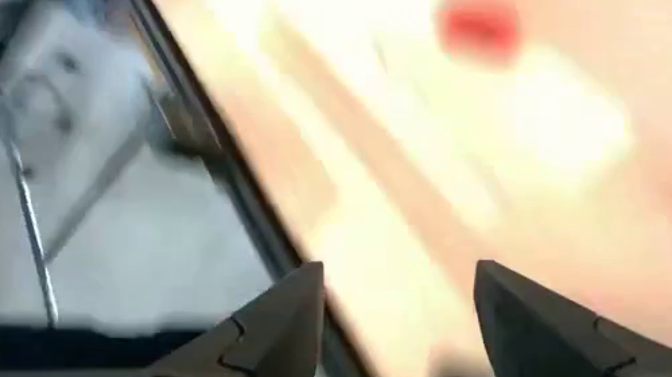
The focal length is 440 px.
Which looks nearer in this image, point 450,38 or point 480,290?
point 480,290

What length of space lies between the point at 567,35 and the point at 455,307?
0.506ft

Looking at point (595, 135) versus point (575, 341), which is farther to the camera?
point (595, 135)

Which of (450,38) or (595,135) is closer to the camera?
(595,135)

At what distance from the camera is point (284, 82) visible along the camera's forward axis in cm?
33.4

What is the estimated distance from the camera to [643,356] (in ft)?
0.19

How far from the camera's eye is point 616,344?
0.06 m

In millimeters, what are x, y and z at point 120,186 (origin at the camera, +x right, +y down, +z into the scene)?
(-887, -6, 1866)

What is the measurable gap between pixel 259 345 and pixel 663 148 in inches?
8.13

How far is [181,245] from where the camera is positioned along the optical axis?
156.5 centimetres

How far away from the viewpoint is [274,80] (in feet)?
1.12

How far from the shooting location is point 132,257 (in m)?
1.71

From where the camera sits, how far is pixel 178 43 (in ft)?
1.42

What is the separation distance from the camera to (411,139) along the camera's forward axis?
0.26m

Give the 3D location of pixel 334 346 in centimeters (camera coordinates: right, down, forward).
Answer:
(-0.1, 9.5, 25.9)

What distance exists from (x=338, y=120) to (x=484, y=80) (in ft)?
0.32

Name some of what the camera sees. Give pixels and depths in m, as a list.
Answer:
- red block (480, 24): 0.251 m

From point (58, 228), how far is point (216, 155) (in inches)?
82.61
